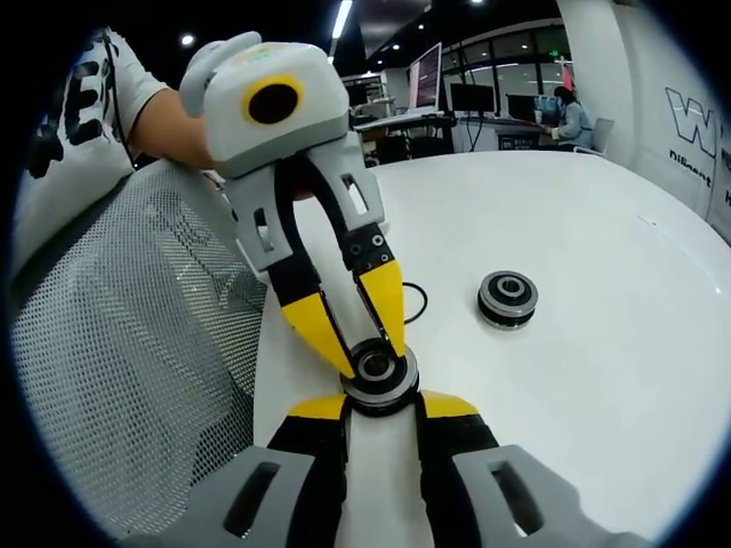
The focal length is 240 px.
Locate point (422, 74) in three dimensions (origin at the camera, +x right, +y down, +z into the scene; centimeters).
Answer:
(15.2, -68.8, 58.0)

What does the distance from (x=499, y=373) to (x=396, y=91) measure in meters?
4.736

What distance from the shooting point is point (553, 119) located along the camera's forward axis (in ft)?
4.479

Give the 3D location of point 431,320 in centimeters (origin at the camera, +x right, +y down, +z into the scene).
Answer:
(3.7, 2.7, 16.1)

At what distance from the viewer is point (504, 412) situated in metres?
0.100

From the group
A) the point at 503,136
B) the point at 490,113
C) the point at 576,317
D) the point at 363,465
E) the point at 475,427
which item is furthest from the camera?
the point at 490,113

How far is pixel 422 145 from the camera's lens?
2223 mm

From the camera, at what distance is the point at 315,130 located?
0.329 ft

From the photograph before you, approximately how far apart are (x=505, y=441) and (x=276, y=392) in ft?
0.447

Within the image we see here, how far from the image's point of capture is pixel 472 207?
287 mm

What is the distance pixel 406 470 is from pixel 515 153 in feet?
2.382

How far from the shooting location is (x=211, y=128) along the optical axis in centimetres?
7.0

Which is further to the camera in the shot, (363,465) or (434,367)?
(434,367)

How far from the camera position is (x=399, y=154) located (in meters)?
2.825

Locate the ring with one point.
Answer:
(402,389)

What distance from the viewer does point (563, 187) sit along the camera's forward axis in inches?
12.49

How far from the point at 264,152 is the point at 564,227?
12.04 inches

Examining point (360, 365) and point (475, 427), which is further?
point (360, 365)
